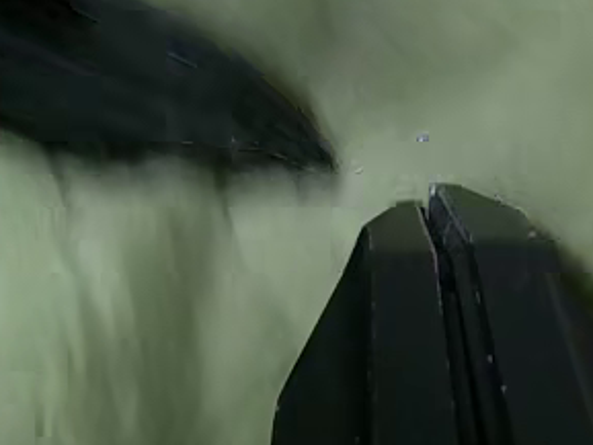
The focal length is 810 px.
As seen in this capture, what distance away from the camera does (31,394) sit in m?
0.099

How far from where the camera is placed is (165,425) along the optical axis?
0.308 ft

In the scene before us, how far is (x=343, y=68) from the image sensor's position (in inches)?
4.73

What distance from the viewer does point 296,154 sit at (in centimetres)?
11.2

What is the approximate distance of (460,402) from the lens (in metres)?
0.065

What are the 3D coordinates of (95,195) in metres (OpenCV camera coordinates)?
(-0.030, -0.004, 0.122)

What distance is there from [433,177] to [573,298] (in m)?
0.037

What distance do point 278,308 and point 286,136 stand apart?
24 millimetres

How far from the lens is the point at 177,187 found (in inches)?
4.67

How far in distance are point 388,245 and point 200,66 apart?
5.4 centimetres

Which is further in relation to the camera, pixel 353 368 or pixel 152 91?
pixel 152 91

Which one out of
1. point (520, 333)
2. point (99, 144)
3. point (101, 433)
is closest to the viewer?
point (520, 333)

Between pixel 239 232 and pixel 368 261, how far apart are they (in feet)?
0.131

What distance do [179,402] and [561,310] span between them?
0.047 metres

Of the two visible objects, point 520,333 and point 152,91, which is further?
point 152,91

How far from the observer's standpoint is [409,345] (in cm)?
6.7

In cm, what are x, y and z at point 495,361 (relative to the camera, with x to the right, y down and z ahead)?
(1.6, 1.1, 6.4)

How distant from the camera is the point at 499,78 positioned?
0.347 ft

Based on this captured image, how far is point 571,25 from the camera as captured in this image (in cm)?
10.2

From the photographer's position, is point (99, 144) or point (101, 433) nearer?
point (101, 433)

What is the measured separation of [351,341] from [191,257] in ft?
0.152

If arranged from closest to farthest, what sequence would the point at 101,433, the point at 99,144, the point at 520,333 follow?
1. the point at 520,333
2. the point at 101,433
3. the point at 99,144

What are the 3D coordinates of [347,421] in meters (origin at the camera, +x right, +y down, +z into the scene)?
(0.004, 0.015, 0.064)
